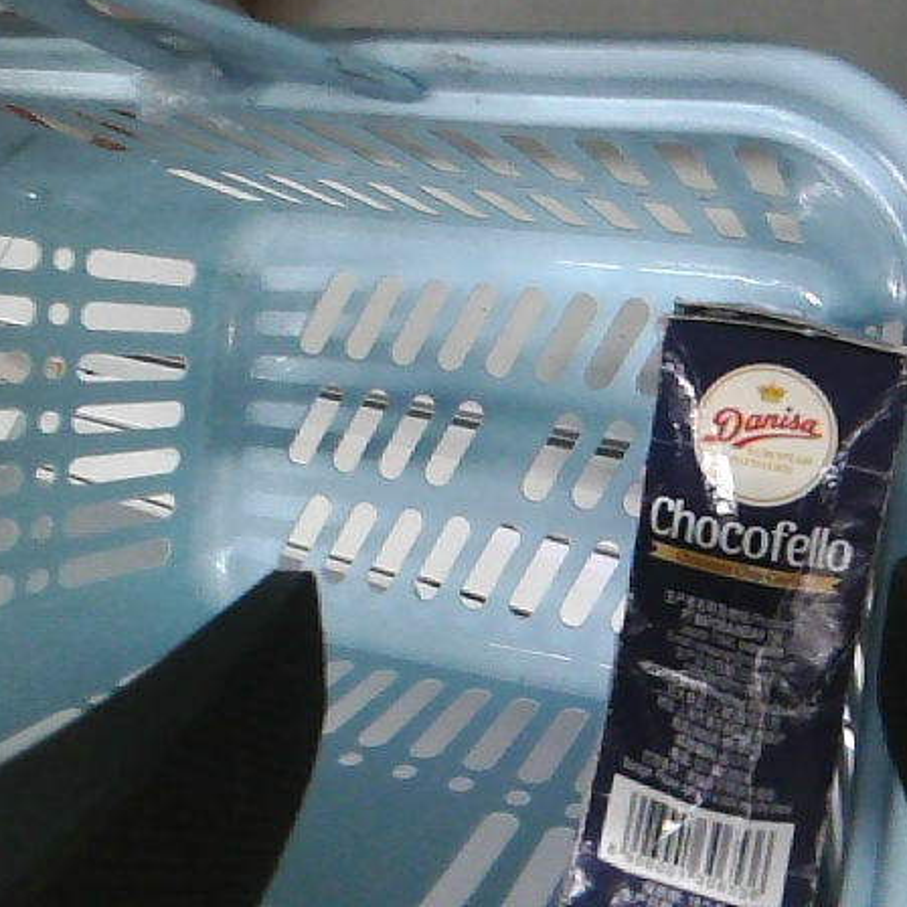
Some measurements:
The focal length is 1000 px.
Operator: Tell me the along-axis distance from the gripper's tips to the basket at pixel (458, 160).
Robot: 5.3 inches
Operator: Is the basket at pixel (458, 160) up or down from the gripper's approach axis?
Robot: up
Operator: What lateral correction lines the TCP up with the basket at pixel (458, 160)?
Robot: 1.2 inches left
